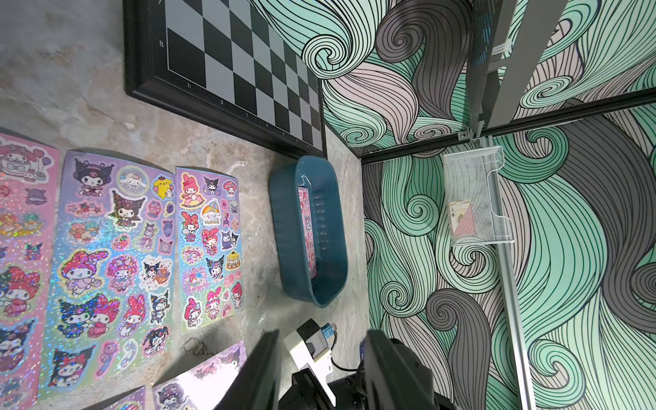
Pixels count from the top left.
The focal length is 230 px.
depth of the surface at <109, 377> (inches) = 7.5
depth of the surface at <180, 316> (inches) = 9.7
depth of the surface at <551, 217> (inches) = 26.2
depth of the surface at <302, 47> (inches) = 18.4
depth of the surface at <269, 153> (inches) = 16.0
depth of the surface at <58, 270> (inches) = 6.8
